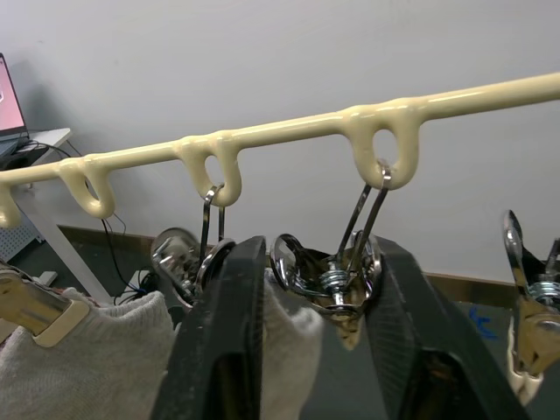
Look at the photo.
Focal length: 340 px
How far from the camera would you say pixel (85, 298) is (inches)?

That's 6.0 inches.

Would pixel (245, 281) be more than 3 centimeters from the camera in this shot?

yes

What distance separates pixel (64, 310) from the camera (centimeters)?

Estimated at 14.6 centimeters.

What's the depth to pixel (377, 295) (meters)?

Somewhere near 0.084 meters.

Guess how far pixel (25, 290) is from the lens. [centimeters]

That's 13.6 centimeters.

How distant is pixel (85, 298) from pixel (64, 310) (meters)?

Roughly 0.009 meters in a straight line.

